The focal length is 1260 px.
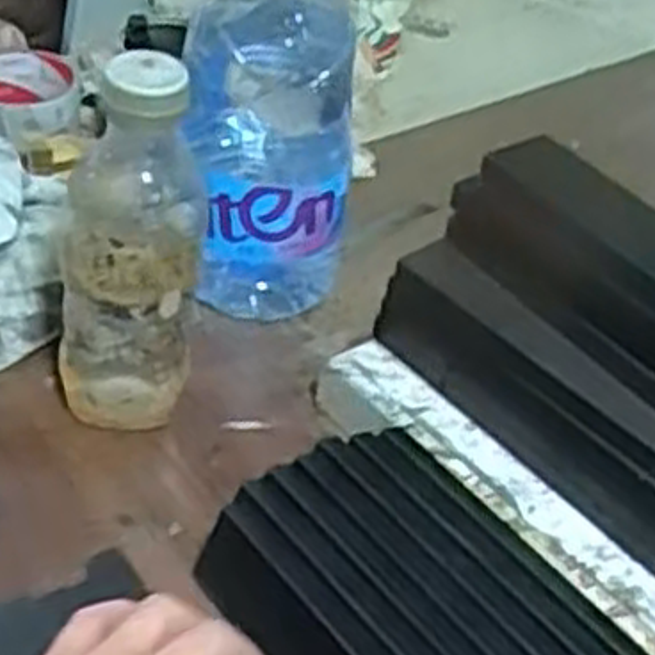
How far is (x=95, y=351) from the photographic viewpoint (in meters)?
0.65

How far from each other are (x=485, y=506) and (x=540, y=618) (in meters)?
0.07

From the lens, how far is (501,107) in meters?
0.98

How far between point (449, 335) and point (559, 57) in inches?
20.95

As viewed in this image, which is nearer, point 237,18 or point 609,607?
point 609,607

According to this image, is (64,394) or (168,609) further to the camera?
(64,394)

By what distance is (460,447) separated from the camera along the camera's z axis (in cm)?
65.8

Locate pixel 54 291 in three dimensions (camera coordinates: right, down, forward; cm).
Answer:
(-15.9, -2.1, 72.3)

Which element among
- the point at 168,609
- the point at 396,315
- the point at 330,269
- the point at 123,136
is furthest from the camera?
the point at 330,269

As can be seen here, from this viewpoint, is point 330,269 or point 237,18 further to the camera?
point 330,269

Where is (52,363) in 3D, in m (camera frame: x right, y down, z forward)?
(-0.160, 0.021, 0.724)

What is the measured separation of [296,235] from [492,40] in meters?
0.43

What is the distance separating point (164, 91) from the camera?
566 mm

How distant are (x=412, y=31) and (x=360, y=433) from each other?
0.51m

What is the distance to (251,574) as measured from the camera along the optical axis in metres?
0.59

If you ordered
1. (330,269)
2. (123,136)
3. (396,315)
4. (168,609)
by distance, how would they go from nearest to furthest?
(168,609), (123,136), (396,315), (330,269)

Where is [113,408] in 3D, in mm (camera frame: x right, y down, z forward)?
(-117, 44, 682)

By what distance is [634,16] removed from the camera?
1.14 metres

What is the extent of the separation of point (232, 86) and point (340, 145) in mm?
83

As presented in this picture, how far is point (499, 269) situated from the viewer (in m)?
0.61

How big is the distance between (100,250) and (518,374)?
8.44 inches

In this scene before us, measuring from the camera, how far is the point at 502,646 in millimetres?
564

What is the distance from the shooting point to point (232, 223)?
724mm
